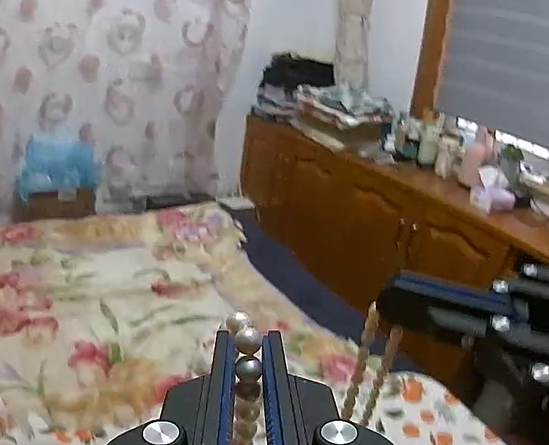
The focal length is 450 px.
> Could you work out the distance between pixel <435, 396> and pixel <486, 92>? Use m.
Approximately 1.640 m.
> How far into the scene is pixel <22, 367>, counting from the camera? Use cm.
Its depth is about 76.5 cm.
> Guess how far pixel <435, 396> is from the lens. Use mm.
Looks like 504 mm.
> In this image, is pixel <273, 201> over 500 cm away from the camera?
no
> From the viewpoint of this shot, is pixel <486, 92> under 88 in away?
yes
